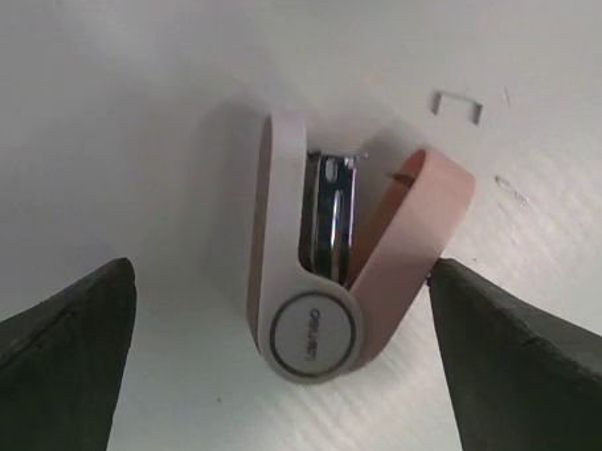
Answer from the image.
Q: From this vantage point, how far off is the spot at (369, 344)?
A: 14.2 centimetres
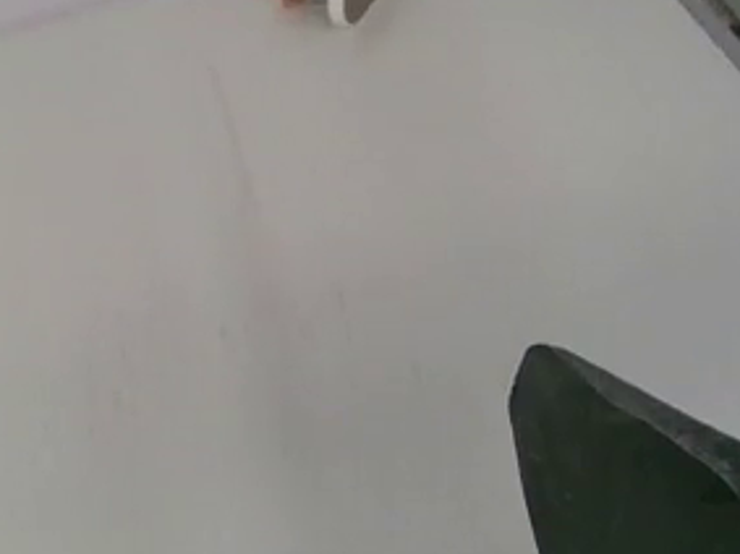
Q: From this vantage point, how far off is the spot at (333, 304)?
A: 44.9 centimetres
